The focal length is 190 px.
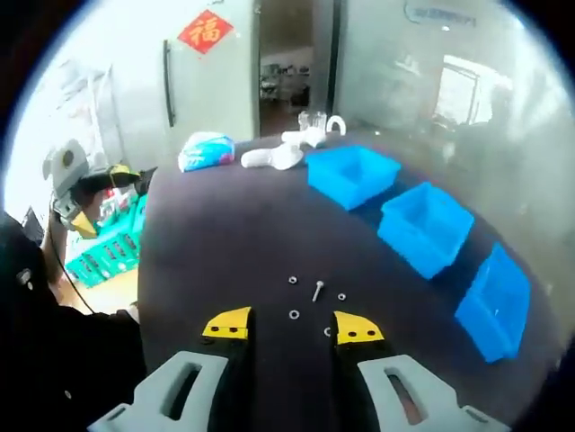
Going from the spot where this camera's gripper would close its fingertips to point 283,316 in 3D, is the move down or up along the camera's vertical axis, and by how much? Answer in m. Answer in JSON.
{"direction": "down", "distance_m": 0.039}

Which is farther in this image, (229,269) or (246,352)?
(229,269)

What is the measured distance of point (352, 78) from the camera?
540 mm

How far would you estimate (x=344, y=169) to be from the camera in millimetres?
394

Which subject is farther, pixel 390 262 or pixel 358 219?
pixel 358 219

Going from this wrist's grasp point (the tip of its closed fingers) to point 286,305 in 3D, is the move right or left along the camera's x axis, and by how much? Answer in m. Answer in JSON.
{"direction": "left", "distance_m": 0.023}

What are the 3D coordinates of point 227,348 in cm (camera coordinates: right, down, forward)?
(-2.8, 5.1, 6.1)

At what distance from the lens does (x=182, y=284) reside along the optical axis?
0.628 ft

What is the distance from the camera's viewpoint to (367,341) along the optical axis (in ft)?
0.23

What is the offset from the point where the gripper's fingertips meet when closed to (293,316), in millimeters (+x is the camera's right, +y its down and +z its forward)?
(-16, 39, 49)

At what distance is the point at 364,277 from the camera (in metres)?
0.21

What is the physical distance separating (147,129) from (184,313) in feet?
5.40

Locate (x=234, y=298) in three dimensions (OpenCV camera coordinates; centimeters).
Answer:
(-6.8, 8.2, 18.7)

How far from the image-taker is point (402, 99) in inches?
16.72

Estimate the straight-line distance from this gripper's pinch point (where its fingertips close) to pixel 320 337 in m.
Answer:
0.07

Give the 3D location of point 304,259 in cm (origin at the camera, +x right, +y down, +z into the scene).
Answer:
(0.8, 4.5, 23.0)

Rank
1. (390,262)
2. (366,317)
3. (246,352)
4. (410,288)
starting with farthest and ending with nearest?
1. (390,262)
2. (410,288)
3. (366,317)
4. (246,352)

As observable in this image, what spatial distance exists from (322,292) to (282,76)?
1859 mm

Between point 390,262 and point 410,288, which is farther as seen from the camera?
point 390,262

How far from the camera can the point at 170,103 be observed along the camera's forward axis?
1.01 m

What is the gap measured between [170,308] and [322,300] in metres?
0.17

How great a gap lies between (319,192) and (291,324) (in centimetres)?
23.6

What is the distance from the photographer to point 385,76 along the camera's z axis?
42.6 cm

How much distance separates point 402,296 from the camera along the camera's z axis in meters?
0.19

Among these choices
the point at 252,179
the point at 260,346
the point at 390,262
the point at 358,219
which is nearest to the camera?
the point at 260,346

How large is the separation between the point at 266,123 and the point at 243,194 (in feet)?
4.67
